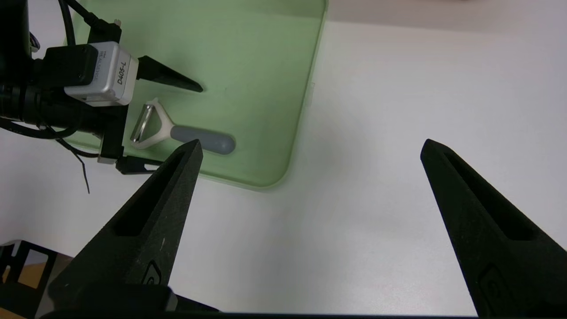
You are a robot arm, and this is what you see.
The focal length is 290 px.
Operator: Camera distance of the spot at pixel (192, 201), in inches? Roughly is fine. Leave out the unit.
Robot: 14
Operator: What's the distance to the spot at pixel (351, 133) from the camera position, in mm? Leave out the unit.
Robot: 331
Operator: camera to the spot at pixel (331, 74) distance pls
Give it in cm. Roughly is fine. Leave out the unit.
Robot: 35
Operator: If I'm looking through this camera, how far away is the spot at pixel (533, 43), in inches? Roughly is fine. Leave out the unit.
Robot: 12
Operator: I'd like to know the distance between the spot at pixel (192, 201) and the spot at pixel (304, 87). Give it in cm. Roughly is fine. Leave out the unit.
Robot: 20
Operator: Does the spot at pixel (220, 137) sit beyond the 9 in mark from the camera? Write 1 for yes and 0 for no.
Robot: 1
